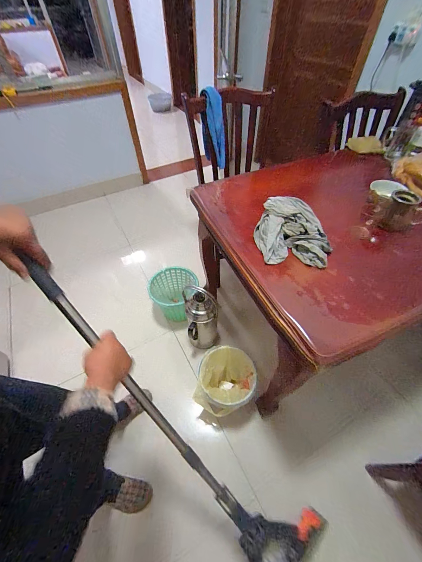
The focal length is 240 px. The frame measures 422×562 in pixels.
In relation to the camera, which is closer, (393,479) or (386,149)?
(393,479)

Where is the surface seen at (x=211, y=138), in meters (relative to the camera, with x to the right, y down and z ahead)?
(0.005, -0.804, 1.352)

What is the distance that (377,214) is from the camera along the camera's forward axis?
72.1cm

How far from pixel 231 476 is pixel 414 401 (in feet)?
2.78

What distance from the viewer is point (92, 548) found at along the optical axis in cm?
87.3

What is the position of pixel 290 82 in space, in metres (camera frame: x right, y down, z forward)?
(0.336, -0.845, 1.015)

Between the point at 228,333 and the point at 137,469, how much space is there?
76.5cm

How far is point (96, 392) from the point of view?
1.181 feet

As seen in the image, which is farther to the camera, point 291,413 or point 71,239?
point 71,239

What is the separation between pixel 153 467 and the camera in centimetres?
105.0

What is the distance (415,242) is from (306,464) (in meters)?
0.95

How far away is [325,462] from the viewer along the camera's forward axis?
100.8 cm

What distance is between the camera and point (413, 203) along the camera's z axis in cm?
68.7

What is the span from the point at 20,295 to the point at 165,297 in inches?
38.02

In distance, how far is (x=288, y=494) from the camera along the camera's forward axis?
92.2 centimetres

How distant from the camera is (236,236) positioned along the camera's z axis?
0.74 metres

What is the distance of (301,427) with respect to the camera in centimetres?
110.6

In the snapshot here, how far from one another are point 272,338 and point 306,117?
1131mm

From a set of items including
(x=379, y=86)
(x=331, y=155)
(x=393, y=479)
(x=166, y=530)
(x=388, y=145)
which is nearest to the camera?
(x=393, y=479)

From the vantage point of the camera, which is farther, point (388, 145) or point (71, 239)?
point (71, 239)

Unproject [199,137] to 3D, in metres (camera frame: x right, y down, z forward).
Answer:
(-0.065, -0.822, 1.366)

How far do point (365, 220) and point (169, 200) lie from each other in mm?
1988

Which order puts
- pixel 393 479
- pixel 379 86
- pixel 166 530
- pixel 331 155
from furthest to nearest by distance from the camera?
1. pixel 379 86
2. pixel 331 155
3. pixel 166 530
4. pixel 393 479
